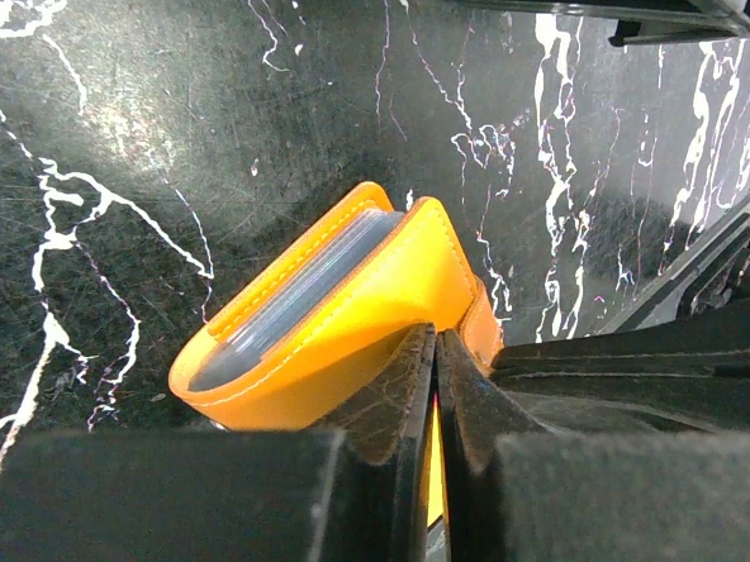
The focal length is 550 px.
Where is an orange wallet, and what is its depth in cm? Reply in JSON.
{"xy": [262, 389], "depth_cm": 11.5}
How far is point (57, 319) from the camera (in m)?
0.108
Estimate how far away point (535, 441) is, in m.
0.033
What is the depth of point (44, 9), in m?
0.089
